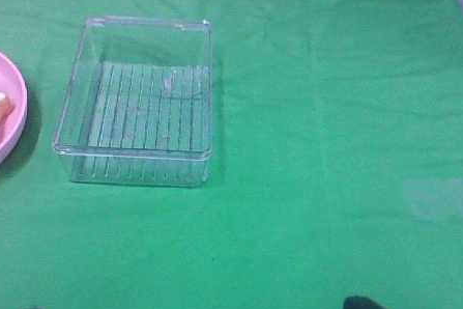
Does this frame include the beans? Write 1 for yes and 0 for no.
0

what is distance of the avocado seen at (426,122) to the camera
The camera can't see the avocado from here.

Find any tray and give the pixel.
(137,99)

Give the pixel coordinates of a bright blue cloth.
The camera can't see the bright blue cloth from here.

